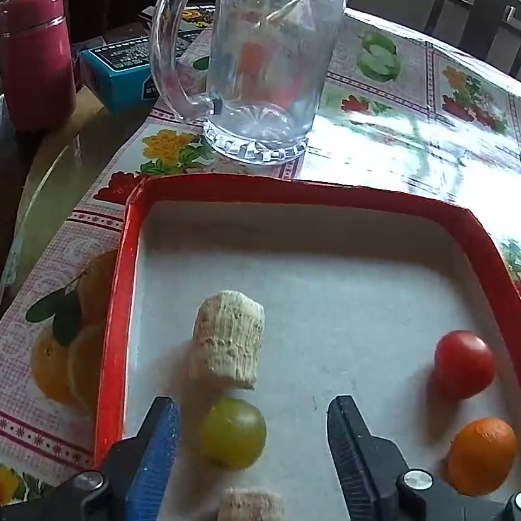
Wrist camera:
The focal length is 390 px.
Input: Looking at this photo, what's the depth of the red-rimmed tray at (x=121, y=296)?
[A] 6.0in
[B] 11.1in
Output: A
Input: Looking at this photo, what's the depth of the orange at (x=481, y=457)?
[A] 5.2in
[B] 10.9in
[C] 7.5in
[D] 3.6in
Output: A
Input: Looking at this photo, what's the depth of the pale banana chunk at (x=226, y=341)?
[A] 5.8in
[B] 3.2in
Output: A
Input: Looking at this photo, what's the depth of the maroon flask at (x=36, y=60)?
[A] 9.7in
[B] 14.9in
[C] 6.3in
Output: A
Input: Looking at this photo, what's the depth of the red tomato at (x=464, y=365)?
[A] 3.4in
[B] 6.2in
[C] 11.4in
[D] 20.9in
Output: B
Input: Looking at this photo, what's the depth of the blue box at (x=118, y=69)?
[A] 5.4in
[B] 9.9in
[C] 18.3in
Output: B
